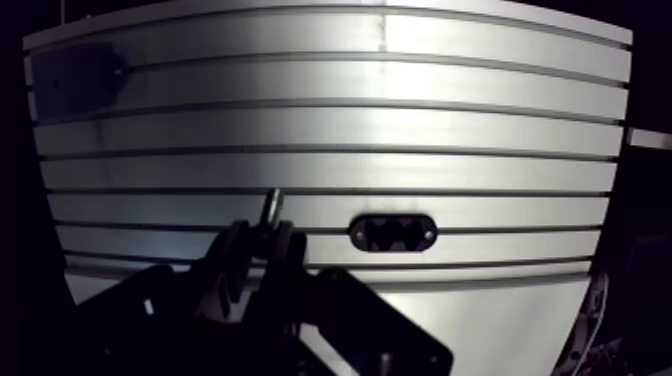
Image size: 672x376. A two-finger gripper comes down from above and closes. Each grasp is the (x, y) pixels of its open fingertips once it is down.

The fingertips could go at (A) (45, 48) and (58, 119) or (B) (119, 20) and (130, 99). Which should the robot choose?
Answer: A

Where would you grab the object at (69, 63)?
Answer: [[75, 40], [83, 117]]

